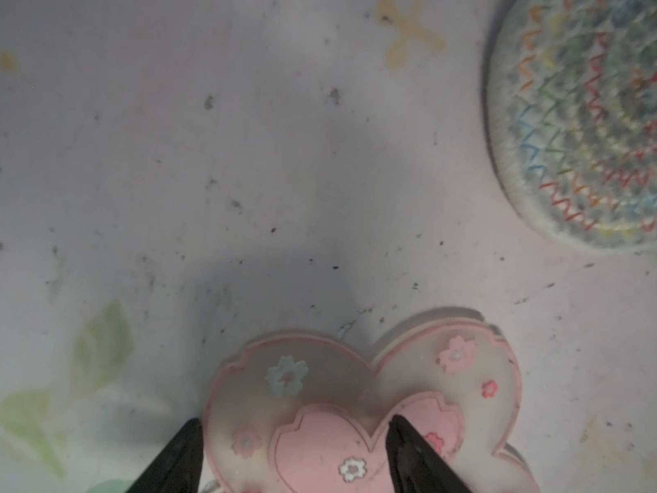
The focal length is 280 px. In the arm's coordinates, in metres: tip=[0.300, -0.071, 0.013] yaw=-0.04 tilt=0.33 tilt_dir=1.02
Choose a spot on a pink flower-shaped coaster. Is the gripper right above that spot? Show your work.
Pink flower-shaped coaster: pixel (303, 404)
Going straight down, the gripper lands at: (291, 420)
Offset right in the picture ≈ 0.005 m
Offset up in the picture ≈ 0.005 m
Picture right, in the arm's axes = (cos(yaw), sin(yaw)) = (cos(-0.04), sin(-0.04)) = (0.999, -0.040)
Picture up, in the arm's axes = (-sin(yaw), cos(yaw)) = (0.040, 0.999)
Move = offset right · picture right + offset up · picture up = 0.005 · (0.999, -0.040) + 0.005 · (0.040, 0.999) = (0.005, 0.005) m
Target = tip + move = (0.300, -0.071) + (0.005, 0.005) = (0.305, -0.066) m
Distance to move = √(0.005² + 0.005²) = 0.007 m
Lined up (within 0.02 m)? 0.007 < 0.02, so yes
